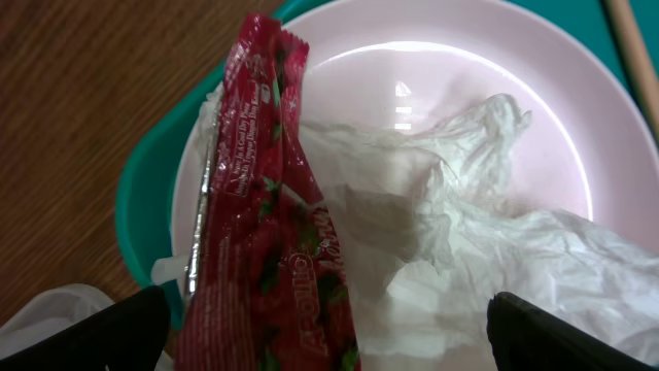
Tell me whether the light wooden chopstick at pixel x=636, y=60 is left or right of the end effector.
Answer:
Right
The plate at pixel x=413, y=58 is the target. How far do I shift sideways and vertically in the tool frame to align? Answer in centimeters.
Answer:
Right 3.6 centimeters and up 5.9 centimeters
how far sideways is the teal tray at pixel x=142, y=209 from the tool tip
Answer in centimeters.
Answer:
Left 8.5 centimeters
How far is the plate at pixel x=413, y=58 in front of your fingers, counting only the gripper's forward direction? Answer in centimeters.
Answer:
7.9 centimeters
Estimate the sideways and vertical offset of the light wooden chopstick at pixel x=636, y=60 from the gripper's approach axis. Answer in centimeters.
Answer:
Right 12.6 centimeters and up 5.9 centimeters
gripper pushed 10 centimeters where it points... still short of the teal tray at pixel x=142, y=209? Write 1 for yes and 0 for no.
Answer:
0
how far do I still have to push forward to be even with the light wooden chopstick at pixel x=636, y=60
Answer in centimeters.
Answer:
7.4 centimeters
